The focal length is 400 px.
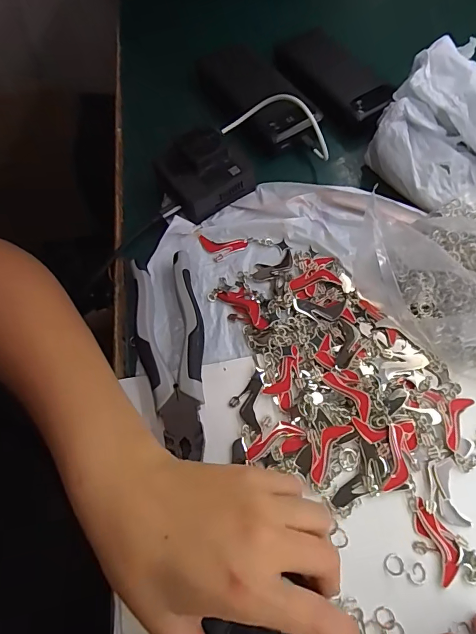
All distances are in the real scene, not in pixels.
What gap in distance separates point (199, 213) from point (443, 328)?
0.240m

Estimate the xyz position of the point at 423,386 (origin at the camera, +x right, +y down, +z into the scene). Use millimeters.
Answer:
(149, 56, 313)

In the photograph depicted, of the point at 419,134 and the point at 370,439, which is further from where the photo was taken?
the point at 419,134

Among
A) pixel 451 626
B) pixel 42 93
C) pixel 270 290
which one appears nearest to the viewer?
pixel 451 626

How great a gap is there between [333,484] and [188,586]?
0.132m

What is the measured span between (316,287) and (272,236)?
6.7 centimetres

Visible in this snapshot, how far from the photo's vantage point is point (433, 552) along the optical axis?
0.890 ft

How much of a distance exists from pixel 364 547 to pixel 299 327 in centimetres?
16.6

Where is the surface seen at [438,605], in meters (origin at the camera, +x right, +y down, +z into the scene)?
(0.132, 0.188, 0.258)

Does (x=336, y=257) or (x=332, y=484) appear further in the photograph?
(x=336, y=257)

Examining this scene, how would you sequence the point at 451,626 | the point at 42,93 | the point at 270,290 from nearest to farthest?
the point at 451,626 → the point at 270,290 → the point at 42,93

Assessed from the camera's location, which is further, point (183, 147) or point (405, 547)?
point (183, 147)

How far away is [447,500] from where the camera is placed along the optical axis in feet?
0.923

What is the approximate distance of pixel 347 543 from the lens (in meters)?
0.276

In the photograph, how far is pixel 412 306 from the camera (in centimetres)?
33.6

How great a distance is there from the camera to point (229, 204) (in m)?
0.400

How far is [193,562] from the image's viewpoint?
0.198 metres

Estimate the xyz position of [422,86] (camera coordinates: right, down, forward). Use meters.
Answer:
(0.166, -0.206, 0.350)

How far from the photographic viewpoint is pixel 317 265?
0.366m

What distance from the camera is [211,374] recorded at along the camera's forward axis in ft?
1.091

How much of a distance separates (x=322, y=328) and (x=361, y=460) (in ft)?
0.351

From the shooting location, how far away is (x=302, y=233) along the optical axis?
1.262 feet

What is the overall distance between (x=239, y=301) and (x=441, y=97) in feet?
0.847
